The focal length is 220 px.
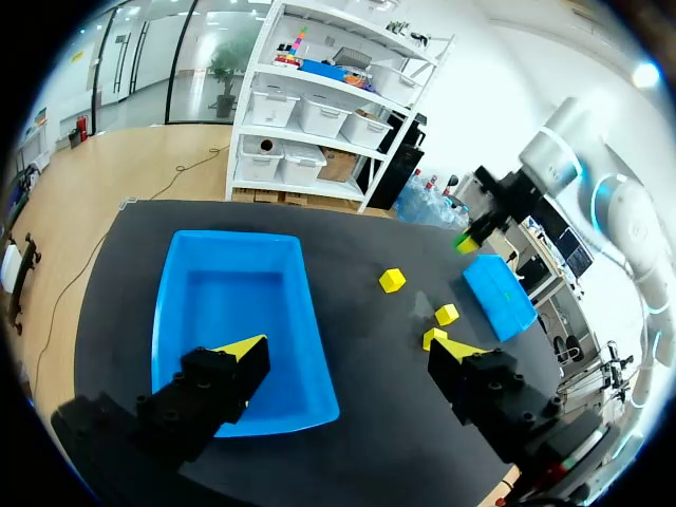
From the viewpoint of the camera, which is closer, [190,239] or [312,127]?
[190,239]

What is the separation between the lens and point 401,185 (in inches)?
75.41

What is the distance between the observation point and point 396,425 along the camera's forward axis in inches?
9.18

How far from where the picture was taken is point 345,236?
1.478ft

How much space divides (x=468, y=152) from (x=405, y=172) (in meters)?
1.24

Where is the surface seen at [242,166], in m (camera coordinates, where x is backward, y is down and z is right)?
(-1.286, -0.619, -0.713)

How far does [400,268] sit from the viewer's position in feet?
1.48

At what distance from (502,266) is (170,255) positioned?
767 mm

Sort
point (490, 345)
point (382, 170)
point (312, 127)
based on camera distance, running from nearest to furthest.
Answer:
point (490, 345) < point (312, 127) < point (382, 170)

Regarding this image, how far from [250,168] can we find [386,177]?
1.09m

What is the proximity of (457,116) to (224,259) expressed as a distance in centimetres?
262.3

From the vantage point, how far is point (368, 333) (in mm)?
320

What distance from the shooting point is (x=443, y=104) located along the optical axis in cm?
173.9

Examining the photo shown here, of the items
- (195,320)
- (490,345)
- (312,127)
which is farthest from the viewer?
(312,127)

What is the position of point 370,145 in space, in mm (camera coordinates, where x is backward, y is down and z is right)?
(-1458, -817, 157)

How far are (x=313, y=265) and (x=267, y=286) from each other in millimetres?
90

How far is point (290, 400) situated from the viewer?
0.21 metres

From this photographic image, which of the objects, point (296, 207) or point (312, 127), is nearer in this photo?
point (296, 207)

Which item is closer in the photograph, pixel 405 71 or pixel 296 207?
pixel 296 207

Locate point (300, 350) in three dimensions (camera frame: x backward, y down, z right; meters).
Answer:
(-0.243, 0.109, -0.057)

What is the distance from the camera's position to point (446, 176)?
2.49 m

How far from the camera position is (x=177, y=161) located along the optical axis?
4.591 feet

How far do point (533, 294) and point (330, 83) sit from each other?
109.95 inches
